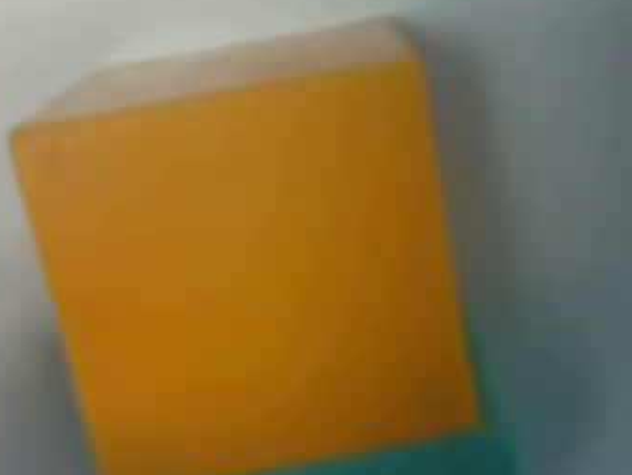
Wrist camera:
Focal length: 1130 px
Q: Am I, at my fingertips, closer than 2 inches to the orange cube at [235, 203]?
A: yes
